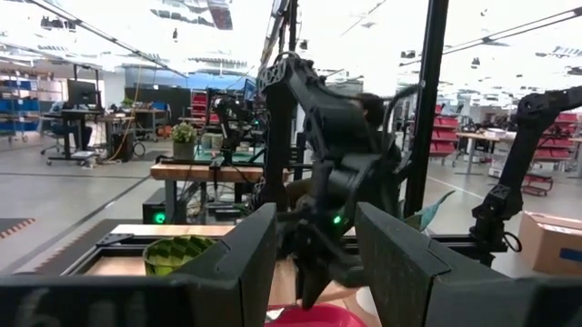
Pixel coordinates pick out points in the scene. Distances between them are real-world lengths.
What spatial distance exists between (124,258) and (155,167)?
1.116 meters

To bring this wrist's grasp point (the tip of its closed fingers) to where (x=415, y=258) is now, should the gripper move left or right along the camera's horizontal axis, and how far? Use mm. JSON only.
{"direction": "right", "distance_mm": 17}

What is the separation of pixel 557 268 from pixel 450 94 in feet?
11.928

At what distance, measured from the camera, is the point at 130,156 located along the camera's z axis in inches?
213.66

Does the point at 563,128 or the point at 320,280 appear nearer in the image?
the point at 320,280

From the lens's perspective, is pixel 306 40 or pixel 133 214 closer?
pixel 133 214

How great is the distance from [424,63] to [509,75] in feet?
18.649

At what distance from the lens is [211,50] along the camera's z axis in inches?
208.40

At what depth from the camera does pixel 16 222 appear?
2.783 meters

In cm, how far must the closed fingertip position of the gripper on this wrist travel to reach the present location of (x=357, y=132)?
27.6

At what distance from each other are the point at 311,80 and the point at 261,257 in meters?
0.427

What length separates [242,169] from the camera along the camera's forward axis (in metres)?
1.735

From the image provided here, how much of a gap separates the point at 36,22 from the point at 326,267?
22.187 ft

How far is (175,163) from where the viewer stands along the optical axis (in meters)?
1.798

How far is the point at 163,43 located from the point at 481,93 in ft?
18.826

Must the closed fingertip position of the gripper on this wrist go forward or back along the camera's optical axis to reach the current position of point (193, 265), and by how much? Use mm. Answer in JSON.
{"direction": "back", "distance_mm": 49}

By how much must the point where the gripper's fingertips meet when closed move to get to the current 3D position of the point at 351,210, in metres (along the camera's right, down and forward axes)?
(0.052, 0.028, 0.205)

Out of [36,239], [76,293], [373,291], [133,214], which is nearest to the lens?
[76,293]

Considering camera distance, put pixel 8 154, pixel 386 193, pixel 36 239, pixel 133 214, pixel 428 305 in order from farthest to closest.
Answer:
pixel 8 154 → pixel 133 214 → pixel 36 239 → pixel 386 193 → pixel 428 305

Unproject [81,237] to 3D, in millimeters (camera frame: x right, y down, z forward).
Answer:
(-1877, 634, 2582)

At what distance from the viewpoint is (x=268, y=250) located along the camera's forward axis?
0.083m

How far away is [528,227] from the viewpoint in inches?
102.35

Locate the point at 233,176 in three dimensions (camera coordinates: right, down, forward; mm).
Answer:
(-350, 62, 1721)

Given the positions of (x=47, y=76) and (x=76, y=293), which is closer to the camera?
(x=76, y=293)

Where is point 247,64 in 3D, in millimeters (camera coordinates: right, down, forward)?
(-847, -1907, 5486)

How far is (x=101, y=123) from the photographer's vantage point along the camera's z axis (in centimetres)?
524.1

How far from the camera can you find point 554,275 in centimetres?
237.9
